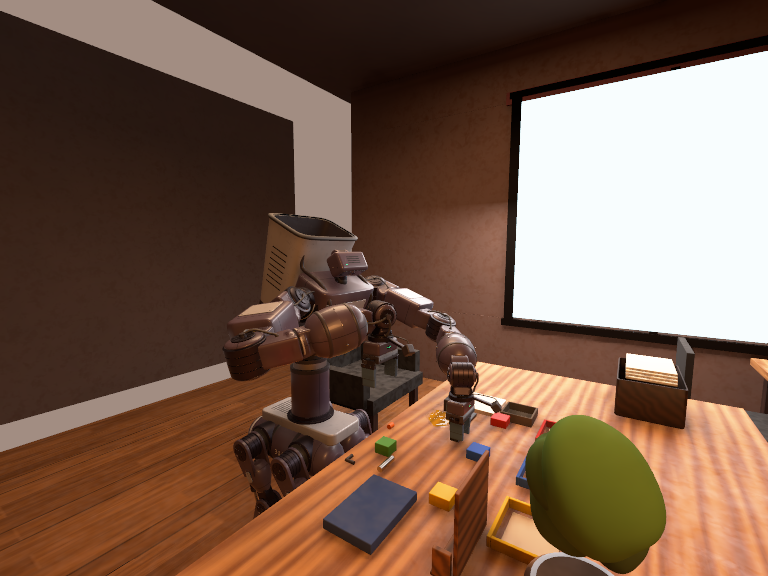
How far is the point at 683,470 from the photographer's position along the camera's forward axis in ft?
3.107

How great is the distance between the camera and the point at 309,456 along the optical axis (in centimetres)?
138.4

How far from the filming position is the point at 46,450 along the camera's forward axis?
237.6 centimetres

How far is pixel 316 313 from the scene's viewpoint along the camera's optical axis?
0.901m

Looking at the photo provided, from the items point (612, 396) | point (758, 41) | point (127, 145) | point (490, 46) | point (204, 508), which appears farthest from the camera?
point (127, 145)

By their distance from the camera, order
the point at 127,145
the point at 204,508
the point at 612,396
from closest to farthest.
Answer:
1. the point at 612,396
2. the point at 204,508
3. the point at 127,145

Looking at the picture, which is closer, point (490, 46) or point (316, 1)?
point (316, 1)

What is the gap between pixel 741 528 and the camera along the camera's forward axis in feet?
2.464

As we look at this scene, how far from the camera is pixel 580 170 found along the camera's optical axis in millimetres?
2780

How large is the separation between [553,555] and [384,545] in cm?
32.5

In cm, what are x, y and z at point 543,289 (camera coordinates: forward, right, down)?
(299.9, 129.9, 1.2)

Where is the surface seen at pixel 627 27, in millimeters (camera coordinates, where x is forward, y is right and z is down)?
(2576, 1703, -1822)

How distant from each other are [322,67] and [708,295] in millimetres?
3541

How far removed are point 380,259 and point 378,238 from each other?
222 mm

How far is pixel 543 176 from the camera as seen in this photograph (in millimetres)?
2924

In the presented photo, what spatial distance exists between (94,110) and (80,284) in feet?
4.754

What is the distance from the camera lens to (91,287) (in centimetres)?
311.6

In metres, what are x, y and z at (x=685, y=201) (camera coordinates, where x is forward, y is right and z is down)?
(2.460, 2.014, -0.578)

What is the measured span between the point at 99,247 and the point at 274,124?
8.064 ft

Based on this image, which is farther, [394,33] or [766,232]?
[394,33]

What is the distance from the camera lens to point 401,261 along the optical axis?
12.325 ft

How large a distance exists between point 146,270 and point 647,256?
4.185 metres

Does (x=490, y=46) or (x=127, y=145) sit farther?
(x=127, y=145)
